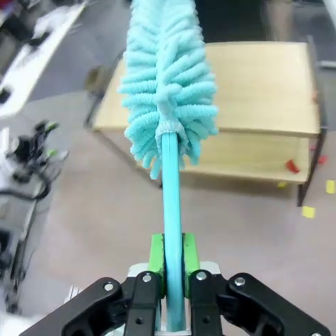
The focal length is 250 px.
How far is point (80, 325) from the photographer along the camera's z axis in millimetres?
78

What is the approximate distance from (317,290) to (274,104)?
457mm

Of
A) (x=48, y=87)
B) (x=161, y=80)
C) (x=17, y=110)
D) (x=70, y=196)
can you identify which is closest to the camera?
(x=161, y=80)

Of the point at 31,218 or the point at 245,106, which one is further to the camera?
the point at 31,218

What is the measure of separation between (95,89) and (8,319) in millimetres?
2181

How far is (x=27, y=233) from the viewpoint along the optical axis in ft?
6.541

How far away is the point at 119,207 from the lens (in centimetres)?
77.7

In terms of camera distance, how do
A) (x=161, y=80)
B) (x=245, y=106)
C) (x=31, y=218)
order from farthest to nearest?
(x=31, y=218) → (x=245, y=106) → (x=161, y=80)

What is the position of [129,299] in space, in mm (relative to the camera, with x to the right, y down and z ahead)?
(-16, 54, 94)

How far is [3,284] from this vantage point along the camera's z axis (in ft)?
5.658

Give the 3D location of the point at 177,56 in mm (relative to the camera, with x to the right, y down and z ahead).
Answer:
(7, -74, 158)

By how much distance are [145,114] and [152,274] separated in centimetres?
9.1

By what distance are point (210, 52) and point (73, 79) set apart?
275.6 centimetres

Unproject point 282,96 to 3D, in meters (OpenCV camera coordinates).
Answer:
(0.175, -0.110, 0.350)

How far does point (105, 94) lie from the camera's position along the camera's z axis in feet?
1.654

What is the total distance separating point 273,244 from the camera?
1.883 feet

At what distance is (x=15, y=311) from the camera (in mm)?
1749

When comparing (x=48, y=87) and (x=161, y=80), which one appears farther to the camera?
(x=48, y=87)

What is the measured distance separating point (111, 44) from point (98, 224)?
268.7 cm

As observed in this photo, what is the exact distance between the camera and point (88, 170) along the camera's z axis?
886 millimetres

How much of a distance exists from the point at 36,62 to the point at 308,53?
1735 millimetres

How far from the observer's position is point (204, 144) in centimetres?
57.6

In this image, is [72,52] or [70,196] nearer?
[70,196]
